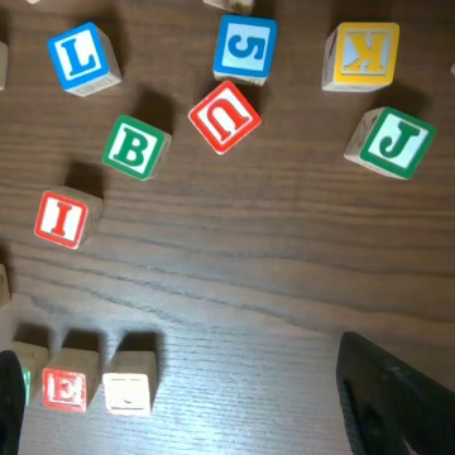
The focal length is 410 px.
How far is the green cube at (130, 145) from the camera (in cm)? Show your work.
Physical size ≈ 3.2 cm
Edges: (110, 136), (160, 160)
Size in pixels = √((160 − 110)² + (160 − 136)²) = 55 px
Depth = focal length × physical size ÷ size in pixels = 410 × 3.2 ÷ 55 = 23.9 cm
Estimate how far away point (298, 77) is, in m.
0.245
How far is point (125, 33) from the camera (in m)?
0.255
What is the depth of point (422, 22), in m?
0.231
